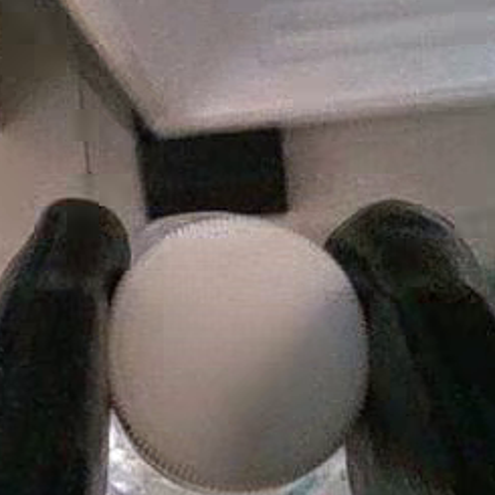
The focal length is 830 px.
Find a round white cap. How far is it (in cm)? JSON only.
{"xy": [237, 326], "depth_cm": 8.2}
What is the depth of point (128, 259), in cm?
9.3
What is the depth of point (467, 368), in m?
0.067
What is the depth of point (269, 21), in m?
0.582
